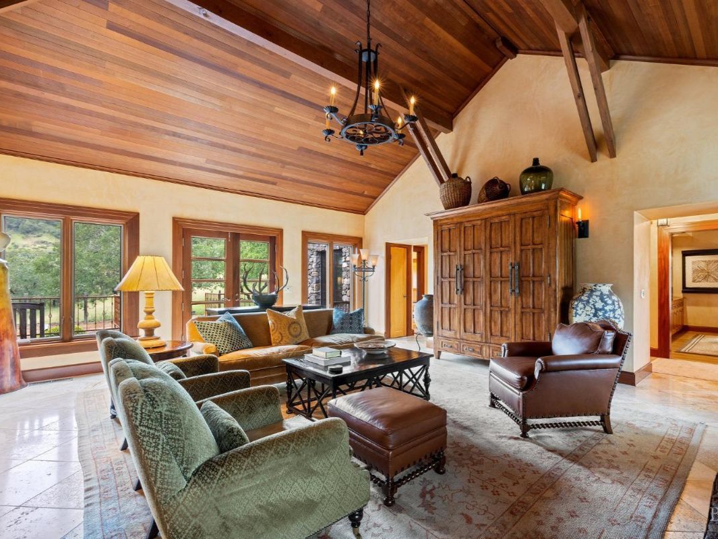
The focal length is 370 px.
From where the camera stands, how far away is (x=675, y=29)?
3.34m

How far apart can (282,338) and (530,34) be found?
4.84m

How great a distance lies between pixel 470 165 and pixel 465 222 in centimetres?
117

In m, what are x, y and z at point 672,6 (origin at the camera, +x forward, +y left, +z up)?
(3.00, -2.65, 2.23)

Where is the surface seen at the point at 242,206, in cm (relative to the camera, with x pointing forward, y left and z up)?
(616, 190, 104)

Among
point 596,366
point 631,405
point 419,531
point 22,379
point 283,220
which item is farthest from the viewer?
point 283,220

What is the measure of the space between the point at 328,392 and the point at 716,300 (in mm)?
8509

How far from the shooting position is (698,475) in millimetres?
2128

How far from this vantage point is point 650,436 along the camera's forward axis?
8.82 ft

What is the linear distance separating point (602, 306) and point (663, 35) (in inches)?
110

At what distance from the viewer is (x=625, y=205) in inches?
167

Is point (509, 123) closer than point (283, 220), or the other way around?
point (509, 123)

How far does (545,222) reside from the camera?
14.2ft

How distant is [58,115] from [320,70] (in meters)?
2.92

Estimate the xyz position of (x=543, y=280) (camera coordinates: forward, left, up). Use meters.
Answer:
(4.34, -2.22, -0.14)

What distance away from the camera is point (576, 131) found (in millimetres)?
4598

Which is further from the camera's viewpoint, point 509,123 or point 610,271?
point 509,123

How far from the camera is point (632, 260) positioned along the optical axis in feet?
13.7

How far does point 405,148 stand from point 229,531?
6128 millimetres

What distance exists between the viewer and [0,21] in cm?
338

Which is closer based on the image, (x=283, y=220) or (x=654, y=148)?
(x=654, y=148)

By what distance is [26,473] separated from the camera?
2389mm

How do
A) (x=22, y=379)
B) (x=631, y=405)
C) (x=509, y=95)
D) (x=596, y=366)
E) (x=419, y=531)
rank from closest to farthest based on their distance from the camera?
(x=419, y=531), (x=596, y=366), (x=631, y=405), (x=22, y=379), (x=509, y=95)
